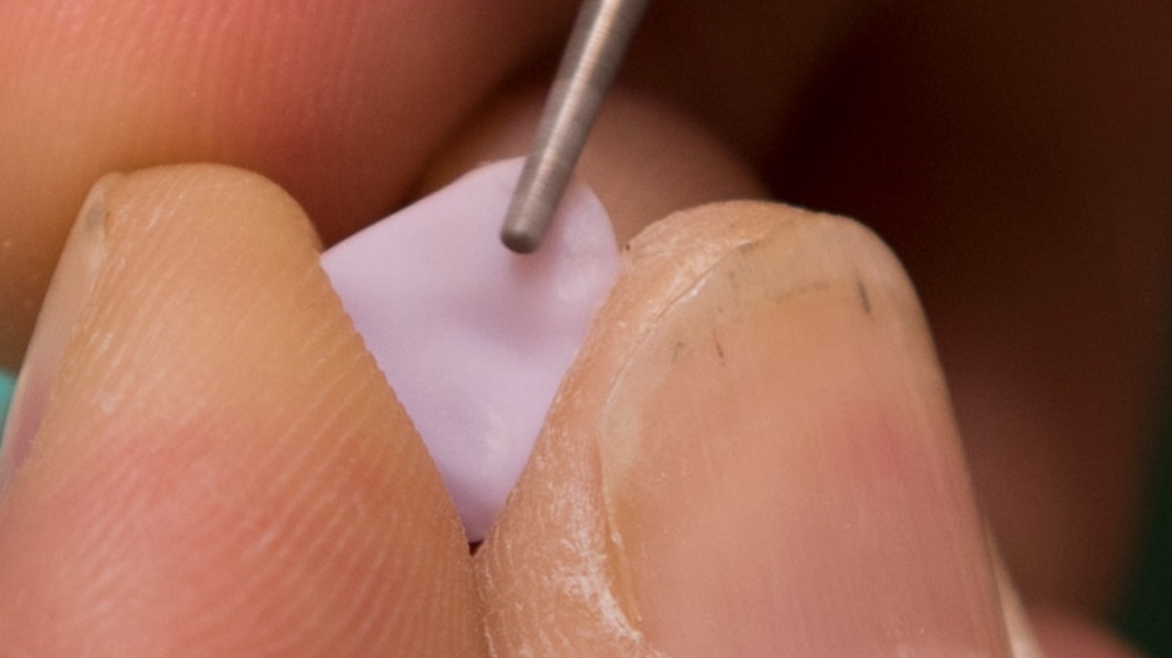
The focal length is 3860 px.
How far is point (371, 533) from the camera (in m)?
0.11
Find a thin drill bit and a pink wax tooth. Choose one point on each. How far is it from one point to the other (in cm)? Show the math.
Thin drill bit: at (614, 3), depth ≈ 11.6 cm
Pink wax tooth: at (474, 324), depth ≈ 11.7 cm
Difference in the image plane ≈ 1.1 cm
Depth difference = 11.7 − 11.6 = 0.1 cm
Total distance = √(difference in the image plane² + depth difference²) = √(1.1² + 0.1²) = 1.1 cm
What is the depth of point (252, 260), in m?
0.11
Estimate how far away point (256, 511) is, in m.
0.11
